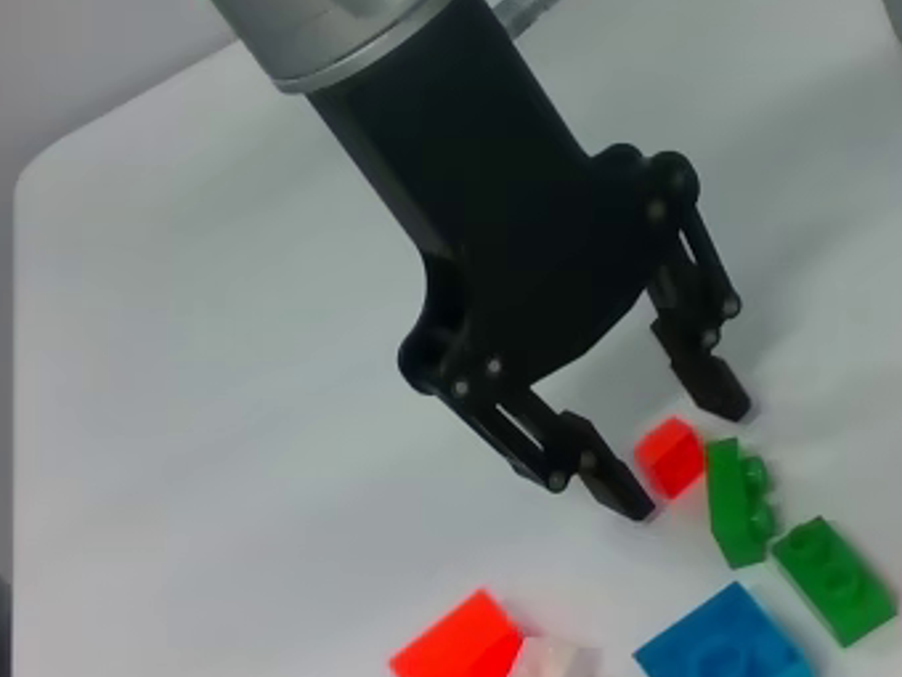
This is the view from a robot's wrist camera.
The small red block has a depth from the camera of 43.2 cm.
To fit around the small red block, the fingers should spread 1.9 cm.
